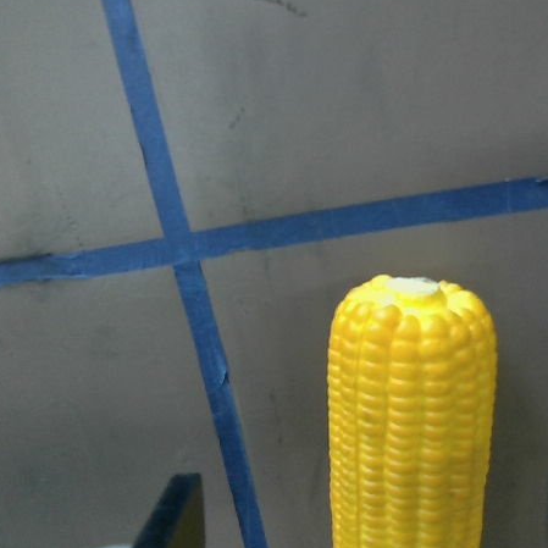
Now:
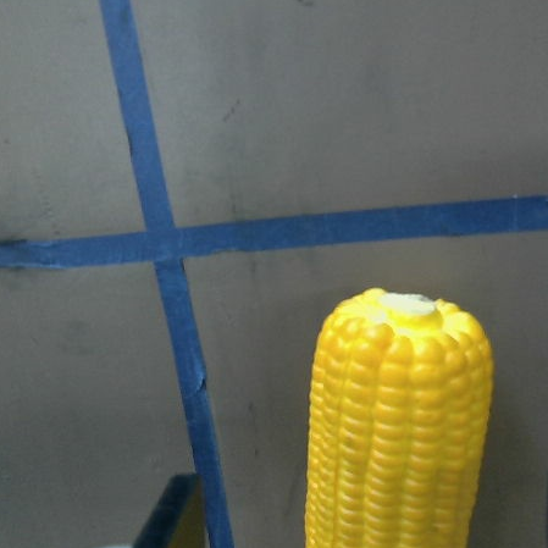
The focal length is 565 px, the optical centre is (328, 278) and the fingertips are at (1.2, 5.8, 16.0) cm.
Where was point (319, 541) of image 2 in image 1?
[344, 514]
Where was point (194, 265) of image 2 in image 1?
[211, 266]
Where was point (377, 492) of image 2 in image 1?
[396, 462]
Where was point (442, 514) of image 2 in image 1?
[458, 479]
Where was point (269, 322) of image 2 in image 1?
[284, 315]
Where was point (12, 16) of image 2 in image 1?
[28, 45]
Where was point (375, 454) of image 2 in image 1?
[392, 426]
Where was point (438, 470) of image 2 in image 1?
[451, 437]
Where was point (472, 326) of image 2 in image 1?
[474, 303]
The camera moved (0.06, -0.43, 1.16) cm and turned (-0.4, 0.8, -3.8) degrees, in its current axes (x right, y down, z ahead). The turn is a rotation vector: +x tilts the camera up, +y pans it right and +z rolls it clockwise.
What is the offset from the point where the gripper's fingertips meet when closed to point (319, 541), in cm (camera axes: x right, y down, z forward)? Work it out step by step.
In image 1: (344, 514)
Lens distortion: small
Without the rotation = (344, 514) rotated by (0.4, -0.8, 3.8) degrees = (321, 510)
Shift in y = 510 − 541 = -31 px
Pixels from centre = 510 − 278 = 232 px
Depth = (focal length × move down − pixels from centre × move ahead) / shift = (565 × (-0.43) − 232 × 1.16) / (-31) = (-242.95 − 269.12) / (-31) = -512.07 / (-31) = 16.5 cm
Right of the camera = (x − centre x) × depth / focal length = (319 − 328) × 16.5 / 565 = -0.3 cm
Down from the camera = (y − centre y) × depth / focal length = (541 − 278) × 16.5 / 565 = 7.7 cm
From the fingertips = (right, down, depth) − fingertips = (-0.3, 7.7, 16.5) − (1.2, 5.8, 16.0) = (-1.5, 1.9, 0.5) cm
Is that point where the fingertips would close? no
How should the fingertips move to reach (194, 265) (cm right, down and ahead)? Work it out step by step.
In image 1: (211, 266)
Lens distortion: small
Without the rotation = (211, 266) rotated by (0.4, -0.8, 3.8) degrees = (204, 254)
Shift in y = 254 − 265 = -11 px
Pixels from centre = 254 − 278 = -24 px
Depth = (focal length × move down − pixels from centre × move ahead) / shift = (565 × (-0.43) − (-24) × 1.16) / (-11) = (-242.95 − (-27.84)) / (-11) = -215.11 / (-11) = 19.6 cm
Right of the camera = (x − centre x) × depth / focal length = (194 − 328) × 19.6 / 565 = -4.6 cm
Down from the camera = (y − centre y) × depth / focal length = (265 − 278) × 19.6 / 565 = -0.5 cm
From the fingertips = (right, down, depth) − fingertips = (-4.6, -0.5, 19.6) − (1.2, 5.8, 16.0) = (-5.8, -6.3, 3.6) cm
Is that point where the fingertips would close? no
